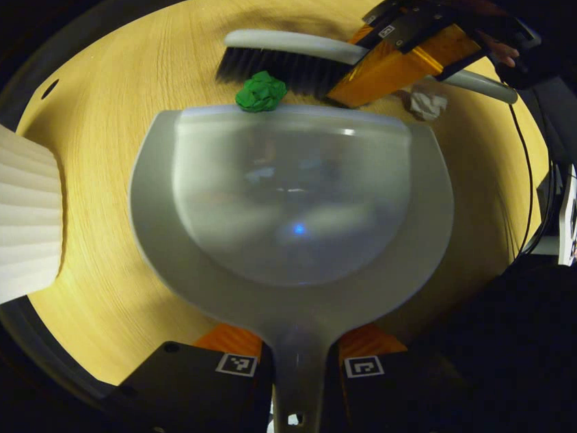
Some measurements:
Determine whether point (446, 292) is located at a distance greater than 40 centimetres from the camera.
No.
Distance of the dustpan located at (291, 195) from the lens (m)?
It's 0.166 metres away.
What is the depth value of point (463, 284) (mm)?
Estimated at 198 millimetres.
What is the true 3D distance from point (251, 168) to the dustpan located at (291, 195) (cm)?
Best guess: 4.0 centimetres.
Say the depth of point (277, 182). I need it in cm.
About 16.6 centimetres.
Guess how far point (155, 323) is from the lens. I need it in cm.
The depth is 17.5 centimetres.
